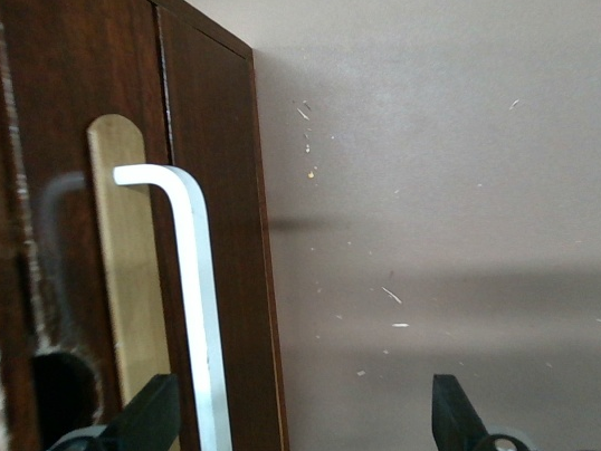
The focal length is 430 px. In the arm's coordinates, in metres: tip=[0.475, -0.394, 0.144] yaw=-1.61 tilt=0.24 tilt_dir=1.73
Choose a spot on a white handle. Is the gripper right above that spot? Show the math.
White handle: pixel (181, 188)
Going straight down, the gripper lands at: (369, 283)
Error right in the image: about -0.043 m
Error up in the image: about 0.076 m
Image right, in the arm's axes = (cos(yaw), sin(yaw)) = (cos(-1.61), sin(-1.61)) = (-0.039, -0.999)
Image up, in the arm's axes = (-sin(yaw), cos(yaw)) = (0.999, -0.039)
Move = error right * image right + error up * image up = -0.043 * (-0.039, -0.999) + 0.076 * (0.999, -0.039) = (0.078, 0.040) m
Goal = tip + move = (0.475, -0.394) + (0.078, 0.040) = (0.553, -0.354) m
Distance to move = sqrt(0.078^2 + 0.040^2) = 0.088 m
Lined up (within 0.02 m)? 0.088 >= 0.02, so no
